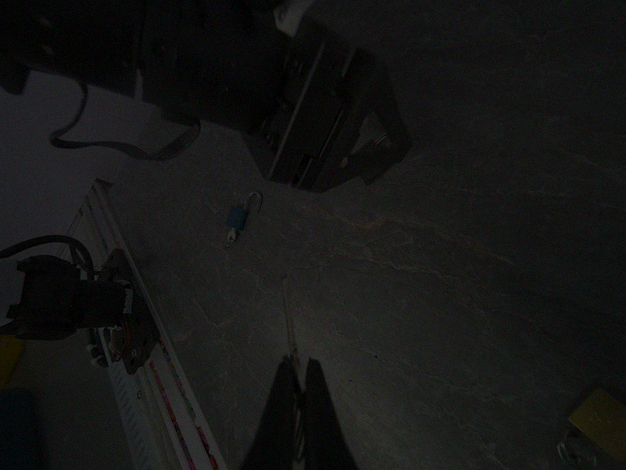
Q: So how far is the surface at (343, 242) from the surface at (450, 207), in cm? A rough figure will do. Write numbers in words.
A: Nine centimetres
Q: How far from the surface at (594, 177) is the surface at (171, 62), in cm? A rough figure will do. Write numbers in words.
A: Twenty-six centimetres
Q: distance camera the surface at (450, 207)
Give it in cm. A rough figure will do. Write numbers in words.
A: Twenty-two centimetres
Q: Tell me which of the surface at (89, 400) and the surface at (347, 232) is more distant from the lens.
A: The surface at (89, 400)
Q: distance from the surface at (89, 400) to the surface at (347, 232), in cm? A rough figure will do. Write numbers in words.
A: Forty-eight centimetres
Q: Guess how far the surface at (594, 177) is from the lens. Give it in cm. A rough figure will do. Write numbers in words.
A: Eighteen centimetres
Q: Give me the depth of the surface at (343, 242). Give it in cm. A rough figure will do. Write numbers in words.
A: Twenty-six centimetres
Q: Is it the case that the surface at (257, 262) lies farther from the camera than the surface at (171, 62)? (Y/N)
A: Y
